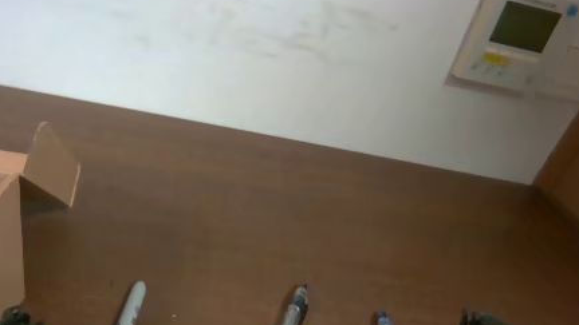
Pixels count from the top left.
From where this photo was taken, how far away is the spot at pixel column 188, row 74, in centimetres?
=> around 58.3 centimetres
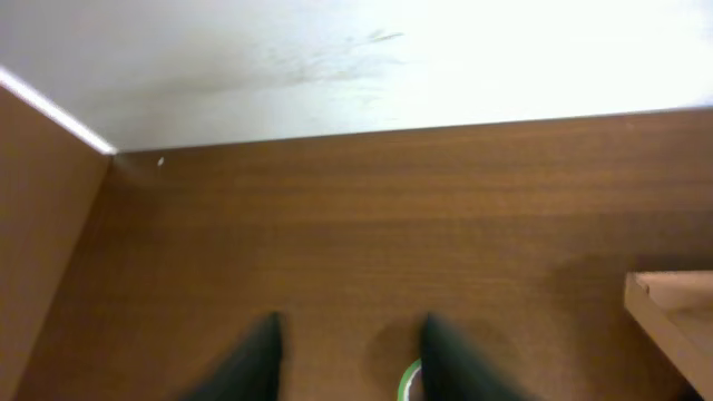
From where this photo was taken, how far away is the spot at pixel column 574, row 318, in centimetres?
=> around 39.9 centimetres
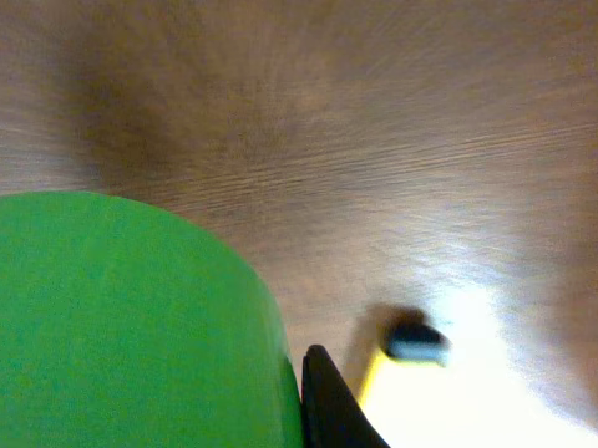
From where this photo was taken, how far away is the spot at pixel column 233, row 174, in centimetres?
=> around 12.2 centimetres
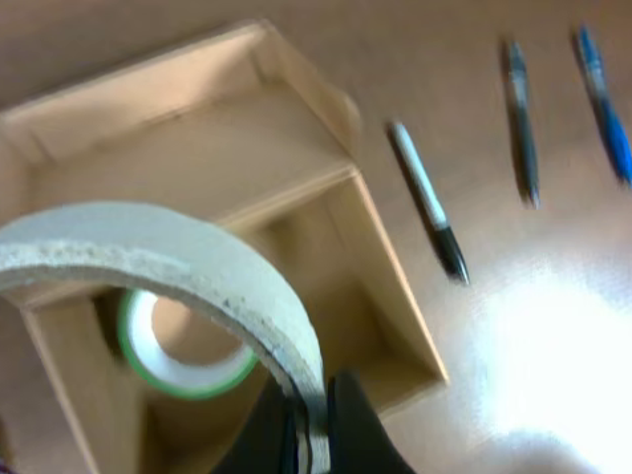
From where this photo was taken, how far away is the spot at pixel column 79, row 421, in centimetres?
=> around 22.5 centimetres
